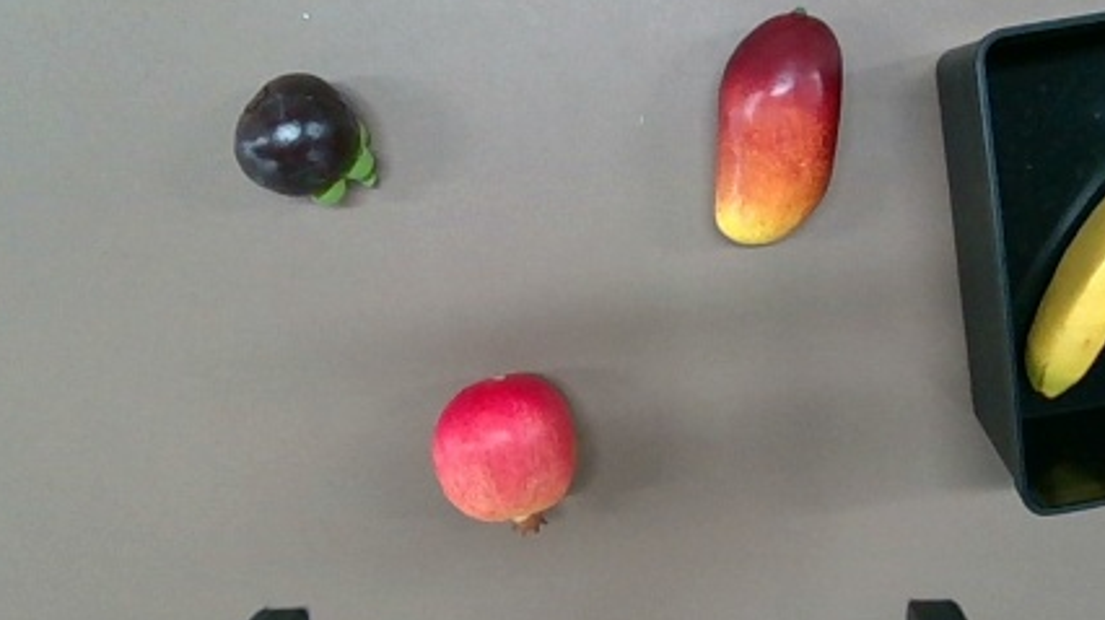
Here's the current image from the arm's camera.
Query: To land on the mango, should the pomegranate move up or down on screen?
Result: up
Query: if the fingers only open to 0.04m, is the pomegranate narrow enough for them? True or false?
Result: false
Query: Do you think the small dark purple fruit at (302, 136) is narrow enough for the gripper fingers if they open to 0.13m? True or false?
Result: true
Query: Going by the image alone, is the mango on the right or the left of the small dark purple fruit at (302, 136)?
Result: right
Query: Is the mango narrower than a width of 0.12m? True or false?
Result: true
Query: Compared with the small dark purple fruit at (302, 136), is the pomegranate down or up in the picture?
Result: down
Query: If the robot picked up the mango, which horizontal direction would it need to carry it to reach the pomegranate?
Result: left
